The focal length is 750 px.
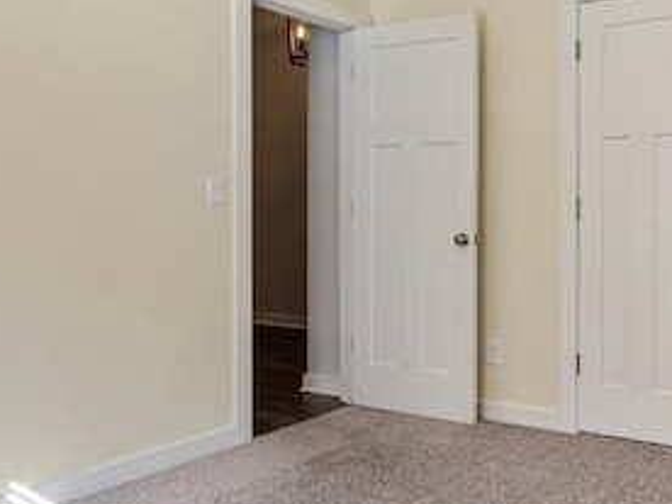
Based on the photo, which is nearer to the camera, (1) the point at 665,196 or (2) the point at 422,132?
(1) the point at 665,196

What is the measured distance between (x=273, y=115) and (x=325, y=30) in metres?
2.35

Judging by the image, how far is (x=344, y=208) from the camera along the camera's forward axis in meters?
4.06

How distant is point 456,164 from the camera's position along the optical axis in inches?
142

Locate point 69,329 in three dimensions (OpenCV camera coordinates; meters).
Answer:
(-0.92, 0.27, 2.90)

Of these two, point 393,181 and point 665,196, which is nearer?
point 665,196

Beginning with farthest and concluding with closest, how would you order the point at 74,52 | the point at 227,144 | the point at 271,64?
1. the point at 271,64
2. the point at 227,144
3. the point at 74,52

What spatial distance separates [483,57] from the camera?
11.8 feet

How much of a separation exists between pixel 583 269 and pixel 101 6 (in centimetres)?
226

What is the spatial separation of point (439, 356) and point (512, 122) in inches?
47.5

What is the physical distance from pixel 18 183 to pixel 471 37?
2.03 meters

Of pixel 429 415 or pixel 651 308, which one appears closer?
pixel 651 308

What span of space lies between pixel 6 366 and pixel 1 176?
63 cm

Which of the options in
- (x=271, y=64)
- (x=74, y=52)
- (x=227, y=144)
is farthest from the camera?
(x=271, y=64)

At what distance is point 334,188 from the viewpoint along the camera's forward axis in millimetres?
4219

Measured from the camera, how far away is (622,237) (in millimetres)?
3181

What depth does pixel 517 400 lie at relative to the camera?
3579 mm

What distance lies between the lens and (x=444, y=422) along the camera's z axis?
12.0ft

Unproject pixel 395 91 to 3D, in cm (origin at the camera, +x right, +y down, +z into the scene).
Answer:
(32, -83, 382)

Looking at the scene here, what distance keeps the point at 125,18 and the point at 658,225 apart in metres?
2.32

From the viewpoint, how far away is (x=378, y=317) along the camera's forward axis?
3.95m

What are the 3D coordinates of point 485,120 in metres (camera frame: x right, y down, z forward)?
(0.75, -0.66, 3.62)

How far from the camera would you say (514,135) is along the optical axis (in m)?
3.52
